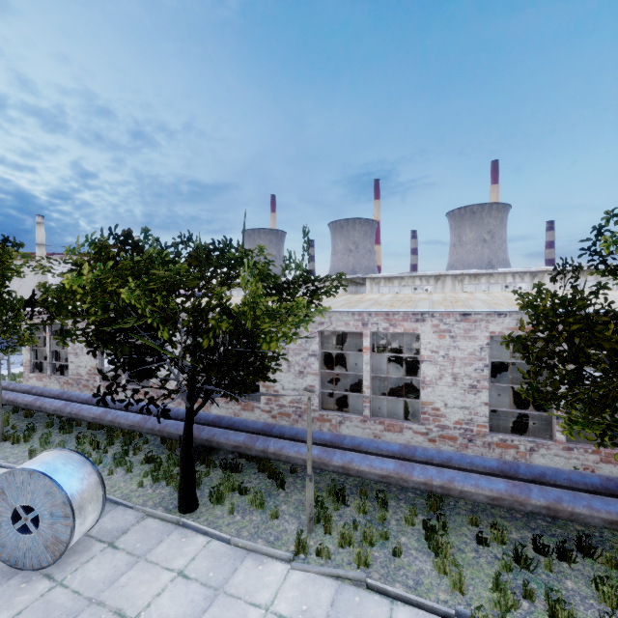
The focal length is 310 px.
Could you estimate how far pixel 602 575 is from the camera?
6008 millimetres

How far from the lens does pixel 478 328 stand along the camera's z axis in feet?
32.2

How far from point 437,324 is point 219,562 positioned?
340 inches

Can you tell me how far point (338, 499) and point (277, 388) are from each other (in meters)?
5.14

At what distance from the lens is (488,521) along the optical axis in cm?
748

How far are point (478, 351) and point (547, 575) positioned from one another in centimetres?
548

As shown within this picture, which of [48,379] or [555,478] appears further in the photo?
[48,379]

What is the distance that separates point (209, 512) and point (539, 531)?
7926 mm

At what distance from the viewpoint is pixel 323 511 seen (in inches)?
296

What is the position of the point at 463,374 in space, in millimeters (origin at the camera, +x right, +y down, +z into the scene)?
(5008, 2106, 9984)

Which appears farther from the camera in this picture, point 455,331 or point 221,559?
point 455,331

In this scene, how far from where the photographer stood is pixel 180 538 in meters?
7.04

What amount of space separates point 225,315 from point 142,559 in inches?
214

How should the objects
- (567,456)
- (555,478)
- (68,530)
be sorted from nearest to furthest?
(68,530) → (555,478) → (567,456)

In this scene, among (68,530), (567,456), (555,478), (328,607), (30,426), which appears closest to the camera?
(328,607)

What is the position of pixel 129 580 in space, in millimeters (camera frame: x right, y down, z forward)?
(-3451, 5237, 5953)

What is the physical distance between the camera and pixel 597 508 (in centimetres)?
618

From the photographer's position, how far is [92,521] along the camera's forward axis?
6711mm

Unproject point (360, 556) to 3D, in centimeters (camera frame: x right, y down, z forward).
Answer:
(105, 502, 627)

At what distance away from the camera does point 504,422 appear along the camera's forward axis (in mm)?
10664

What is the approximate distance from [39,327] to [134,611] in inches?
813

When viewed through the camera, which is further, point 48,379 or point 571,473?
point 48,379

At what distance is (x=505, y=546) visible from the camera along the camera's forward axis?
22.1 ft
